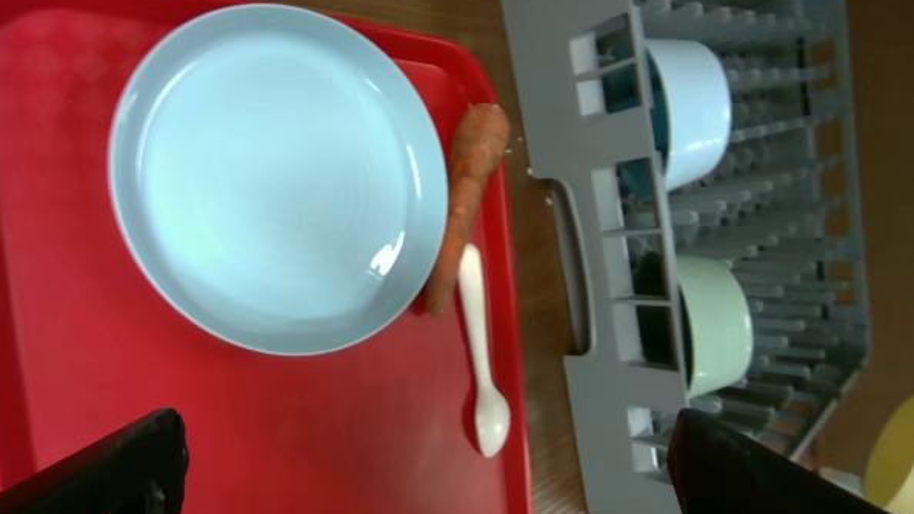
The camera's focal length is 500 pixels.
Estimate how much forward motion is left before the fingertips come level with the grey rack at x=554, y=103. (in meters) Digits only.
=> 0.318
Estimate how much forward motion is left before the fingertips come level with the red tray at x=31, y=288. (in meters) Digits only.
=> 0.113
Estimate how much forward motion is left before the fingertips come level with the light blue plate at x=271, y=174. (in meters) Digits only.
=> 0.193
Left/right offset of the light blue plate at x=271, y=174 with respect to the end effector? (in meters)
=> left by 0.087
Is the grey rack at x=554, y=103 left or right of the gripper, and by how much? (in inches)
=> right by 3.6
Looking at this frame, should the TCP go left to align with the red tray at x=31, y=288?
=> yep
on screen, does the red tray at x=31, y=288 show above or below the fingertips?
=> above
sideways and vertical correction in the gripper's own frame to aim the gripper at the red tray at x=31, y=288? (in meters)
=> left by 0.171 and down by 0.033
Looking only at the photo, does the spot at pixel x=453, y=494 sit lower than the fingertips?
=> yep
